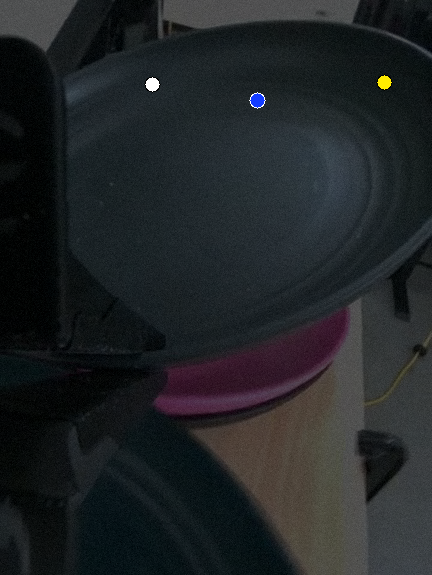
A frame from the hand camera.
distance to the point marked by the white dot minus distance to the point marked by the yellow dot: 0.036 m.
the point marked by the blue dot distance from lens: 0.188 m.
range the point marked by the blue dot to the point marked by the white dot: 0.053 m.
